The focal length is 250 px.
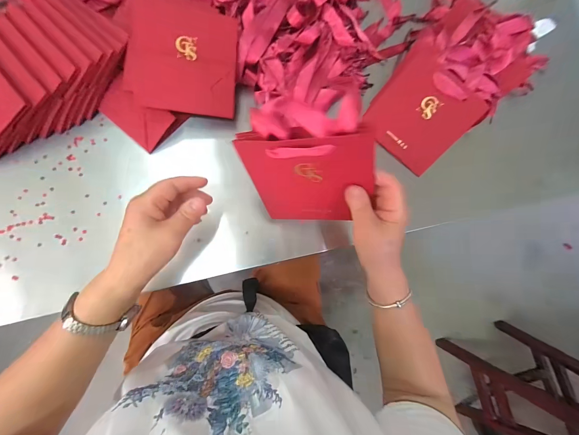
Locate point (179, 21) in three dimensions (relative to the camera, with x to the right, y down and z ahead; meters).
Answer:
(-0.168, -0.300, 0.378)

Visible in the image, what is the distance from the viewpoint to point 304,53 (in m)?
0.40

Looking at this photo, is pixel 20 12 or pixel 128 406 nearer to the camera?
pixel 128 406

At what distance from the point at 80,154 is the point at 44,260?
161mm

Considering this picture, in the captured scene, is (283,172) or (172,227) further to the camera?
(283,172)

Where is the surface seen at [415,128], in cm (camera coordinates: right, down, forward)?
(21.0, -14.8, 41.2)

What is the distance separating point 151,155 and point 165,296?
0.26 meters

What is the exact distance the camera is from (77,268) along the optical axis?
35.4cm

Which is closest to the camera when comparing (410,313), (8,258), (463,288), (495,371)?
(410,313)

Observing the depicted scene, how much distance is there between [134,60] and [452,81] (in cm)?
48.2

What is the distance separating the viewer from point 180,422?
7.88 inches

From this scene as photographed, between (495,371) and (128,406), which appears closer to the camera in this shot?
(128,406)

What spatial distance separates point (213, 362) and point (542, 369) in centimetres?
142.9

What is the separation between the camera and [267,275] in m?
0.51

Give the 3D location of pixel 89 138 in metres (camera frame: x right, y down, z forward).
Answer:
(-0.313, -0.123, 0.386)

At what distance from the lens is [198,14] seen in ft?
1.29

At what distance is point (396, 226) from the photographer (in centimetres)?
26.6

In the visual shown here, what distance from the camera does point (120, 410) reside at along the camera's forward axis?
20.8 cm

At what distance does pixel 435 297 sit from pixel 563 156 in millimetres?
1042

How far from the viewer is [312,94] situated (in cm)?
39.4

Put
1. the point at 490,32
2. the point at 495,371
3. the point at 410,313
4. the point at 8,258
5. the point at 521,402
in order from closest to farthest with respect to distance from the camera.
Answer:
the point at 410,313 < the point at 8,258 < the point at 490,32 < the point at 521,402 < the point at 495,371

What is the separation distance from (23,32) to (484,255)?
1762 mm

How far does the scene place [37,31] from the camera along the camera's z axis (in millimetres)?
352
